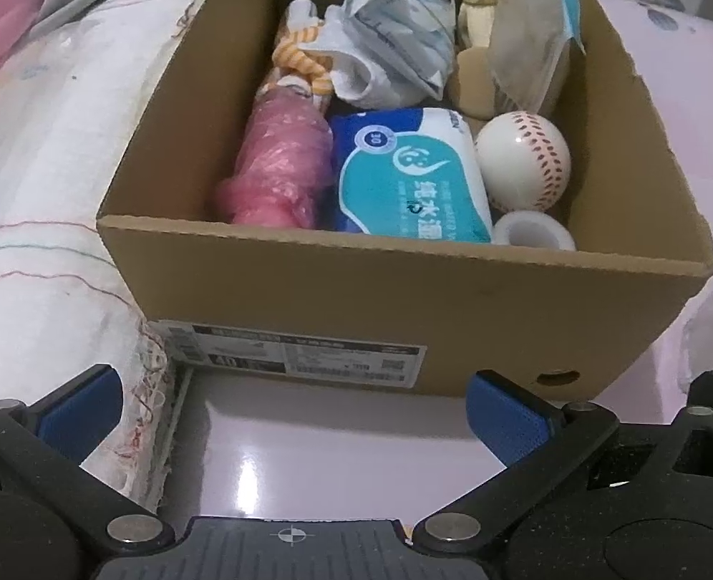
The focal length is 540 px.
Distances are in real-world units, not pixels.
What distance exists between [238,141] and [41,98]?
0.121 metres

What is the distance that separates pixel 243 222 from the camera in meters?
0.246

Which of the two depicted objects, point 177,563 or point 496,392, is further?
point 496,392

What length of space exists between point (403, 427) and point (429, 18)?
0.812 feet

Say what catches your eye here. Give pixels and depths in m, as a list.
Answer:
- open cardboard box [401,306]: 0.176 m
- white baseball [524,162]: 0.255 m
- white quilt [57,177]: 0.218 m
- blue tissue pack [411,184]: 0.236 m

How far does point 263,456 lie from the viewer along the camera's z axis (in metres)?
0.230

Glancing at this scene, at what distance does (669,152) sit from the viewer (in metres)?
0.186

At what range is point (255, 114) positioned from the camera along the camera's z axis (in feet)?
0.910

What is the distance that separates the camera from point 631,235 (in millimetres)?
214

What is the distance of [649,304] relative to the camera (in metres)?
0.166

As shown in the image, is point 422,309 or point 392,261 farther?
point 422,309

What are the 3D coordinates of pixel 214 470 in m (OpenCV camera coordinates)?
(-0.061, 0.082, 0.225)

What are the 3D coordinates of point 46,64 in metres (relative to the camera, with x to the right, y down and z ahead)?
(-0.188, -0.137, 0.266)

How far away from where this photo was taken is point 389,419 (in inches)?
9.50

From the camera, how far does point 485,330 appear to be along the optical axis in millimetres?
186

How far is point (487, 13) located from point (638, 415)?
0.915ft

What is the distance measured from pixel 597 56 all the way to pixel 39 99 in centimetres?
31.2

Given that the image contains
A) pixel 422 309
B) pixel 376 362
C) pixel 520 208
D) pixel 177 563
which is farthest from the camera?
pixel 520 208
